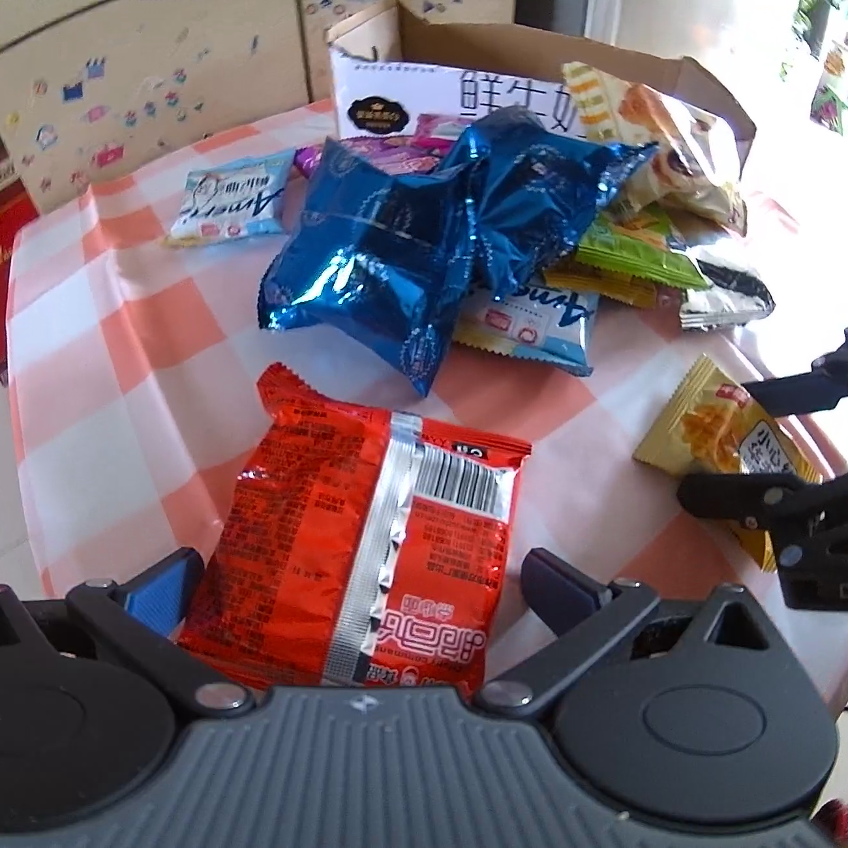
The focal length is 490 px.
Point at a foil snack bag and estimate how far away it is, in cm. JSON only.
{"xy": [360, 560], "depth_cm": 12.5}
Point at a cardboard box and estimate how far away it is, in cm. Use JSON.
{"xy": [92, 89], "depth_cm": 26.3}
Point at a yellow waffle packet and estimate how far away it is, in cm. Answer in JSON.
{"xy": [711, 425], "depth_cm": 15.2}
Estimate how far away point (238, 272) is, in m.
0.226
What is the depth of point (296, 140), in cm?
31.6
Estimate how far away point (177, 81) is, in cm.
29.8
